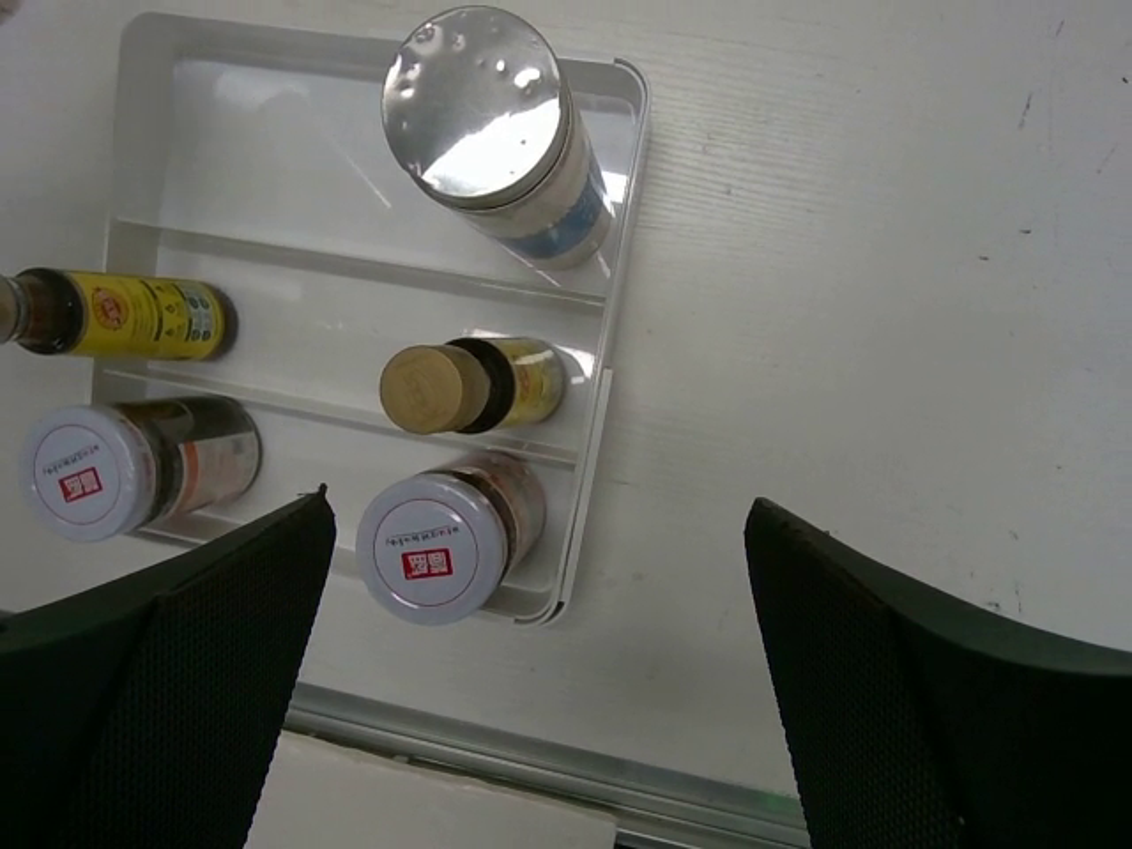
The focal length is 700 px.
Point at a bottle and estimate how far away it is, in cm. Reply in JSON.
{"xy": [84, 313], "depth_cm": 28.8}
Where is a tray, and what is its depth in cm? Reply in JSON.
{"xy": [260, 186], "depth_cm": 37.5}
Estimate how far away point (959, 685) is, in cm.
6.9
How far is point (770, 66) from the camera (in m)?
0.337
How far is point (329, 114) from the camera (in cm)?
36.5
